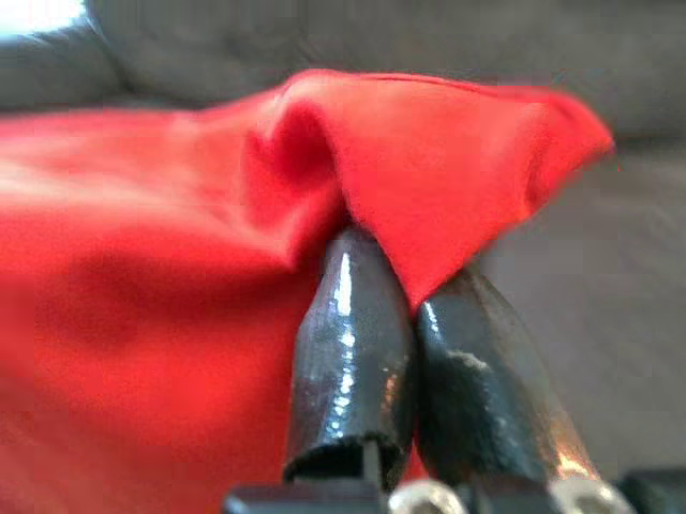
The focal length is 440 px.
**Question:** How far is the spot at pixel (222, 31) from where the picture was taken?
**Answer:** The depth is 90.1 centimetres.

**Question:** From where the camera sits, does the spot at pixel (212, 194) lie nearer than the spot at pixel (402, 175)?
**Answer:** No

**Question:** What is the range offset of the spot at pixel (675, 351) behind the spot at pixel (336, 246)?
**Answer:** 26.6 centimetres behind.

**Question:** Report the depth value at the spot at pixel (634, 384).
**Answer:** Roughly 32.0 centimetres from the viewpoint.

**Question:** Tell me the distance between the spot at pixel (298, 104) and the spot at pixel (634, 384).
**Answer:** About 35.4 centimetres apart.

**Question:** How far are the spot at pixel (212, 194) and the spot at pixel (675, 351) from each other?
**Answer:** Roughly 38.8 centimetres in a straight line.

